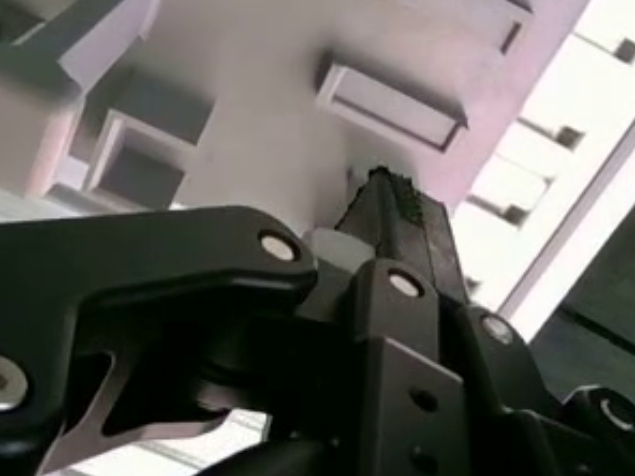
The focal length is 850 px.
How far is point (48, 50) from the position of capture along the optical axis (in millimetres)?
209

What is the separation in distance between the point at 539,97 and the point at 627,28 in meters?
0.04

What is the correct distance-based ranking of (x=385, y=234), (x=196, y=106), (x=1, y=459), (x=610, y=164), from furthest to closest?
(x=610, y=164) > (x=196, y=106) > (x=385, y=234) > (x=1, y=459)

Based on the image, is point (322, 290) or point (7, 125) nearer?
point (322, 290)

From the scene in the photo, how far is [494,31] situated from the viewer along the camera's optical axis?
1.009 feet

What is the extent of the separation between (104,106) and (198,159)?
4.2cm

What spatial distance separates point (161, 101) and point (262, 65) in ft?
0.13

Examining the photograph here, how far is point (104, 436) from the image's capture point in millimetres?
105

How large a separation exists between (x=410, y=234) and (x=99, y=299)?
0.225ft

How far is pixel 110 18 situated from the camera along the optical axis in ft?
0.82

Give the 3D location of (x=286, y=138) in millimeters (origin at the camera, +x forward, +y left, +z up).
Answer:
(342, 12, 39)

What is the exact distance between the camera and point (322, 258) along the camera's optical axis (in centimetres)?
13.4

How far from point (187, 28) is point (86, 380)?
243 millimetres

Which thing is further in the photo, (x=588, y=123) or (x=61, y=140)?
(x=588, y=123)

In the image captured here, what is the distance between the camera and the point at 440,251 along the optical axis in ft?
0.49

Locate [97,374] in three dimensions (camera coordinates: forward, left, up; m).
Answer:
(0.100, 0.026, -0.016)

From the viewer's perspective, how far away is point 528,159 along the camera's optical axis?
34.8 cm

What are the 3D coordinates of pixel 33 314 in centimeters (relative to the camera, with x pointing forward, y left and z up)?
(8.6, 2.9, -0.8)

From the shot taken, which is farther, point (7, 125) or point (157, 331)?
point (7, 125)

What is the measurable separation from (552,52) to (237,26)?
0.12 m

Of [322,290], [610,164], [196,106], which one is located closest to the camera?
[322,290]

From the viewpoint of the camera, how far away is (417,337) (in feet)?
0.37

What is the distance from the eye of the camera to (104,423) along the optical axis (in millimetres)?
107
